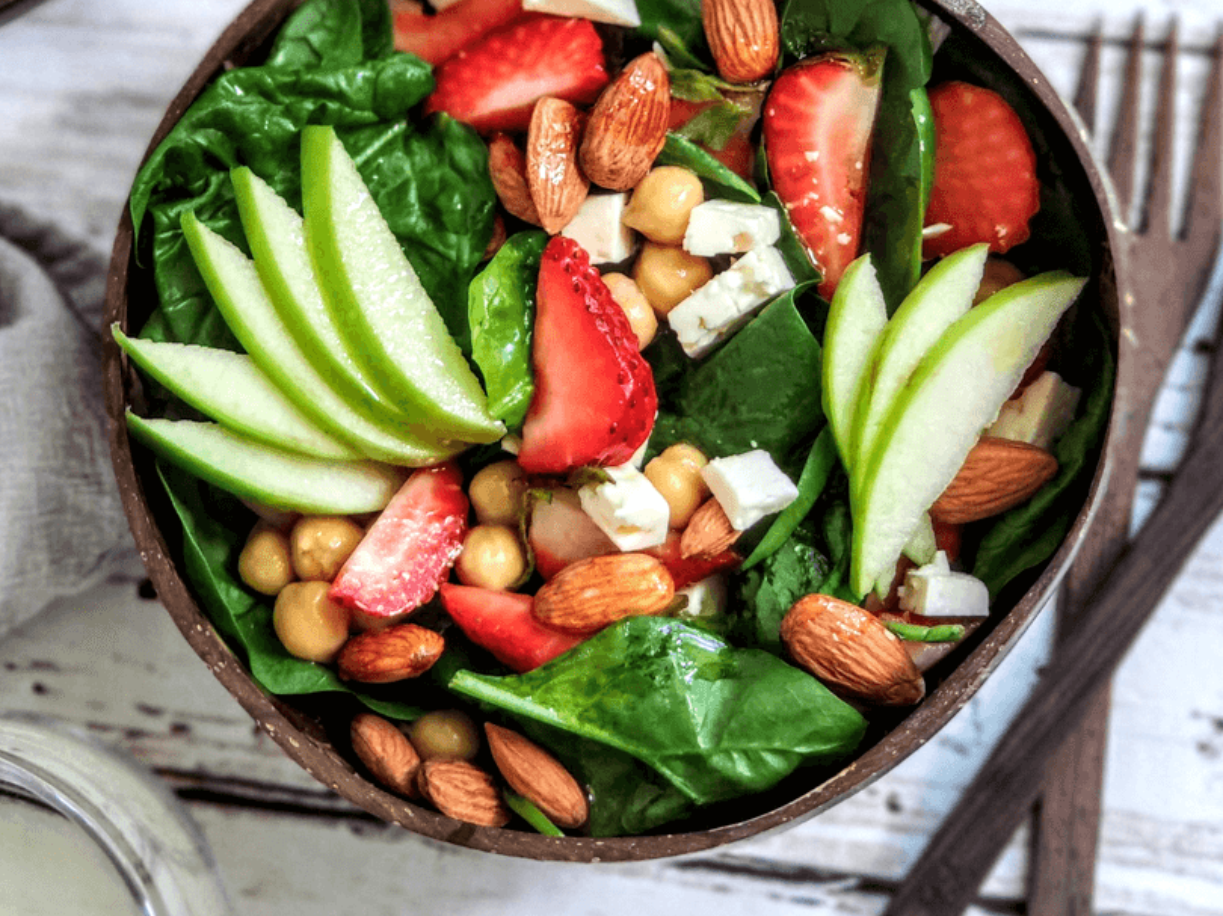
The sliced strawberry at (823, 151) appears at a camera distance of three hundred nineteen millimetres.
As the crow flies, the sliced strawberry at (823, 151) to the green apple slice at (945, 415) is forty-two millimetres.
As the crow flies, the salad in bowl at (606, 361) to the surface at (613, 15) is fifty-four millimetres.
